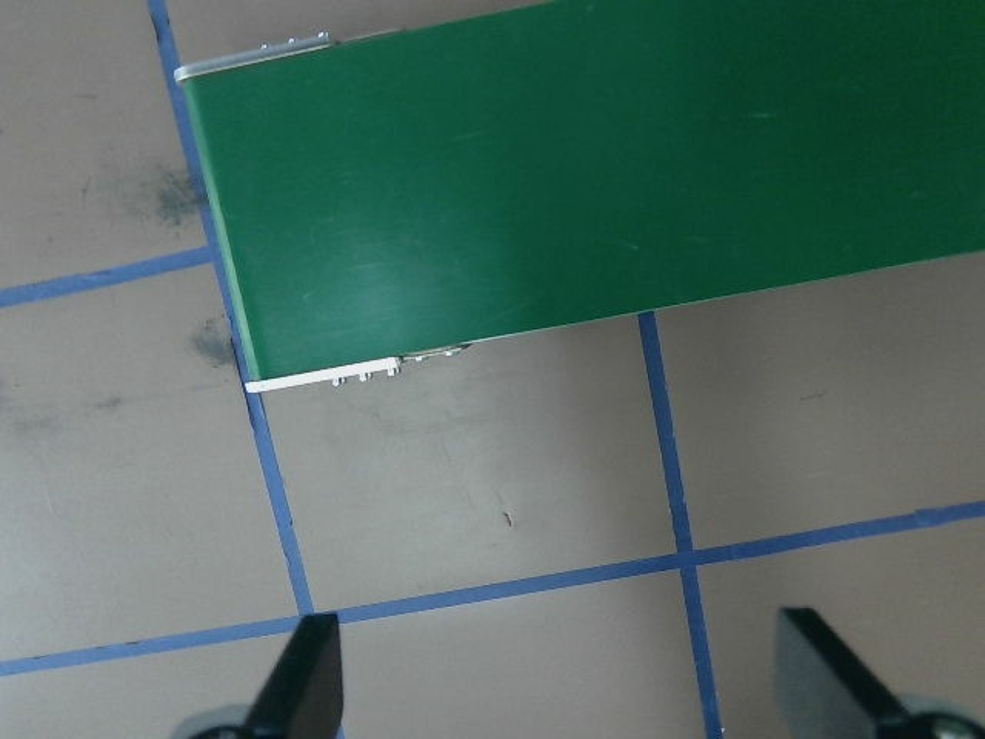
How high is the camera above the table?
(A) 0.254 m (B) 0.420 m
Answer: (B) 0.420 m
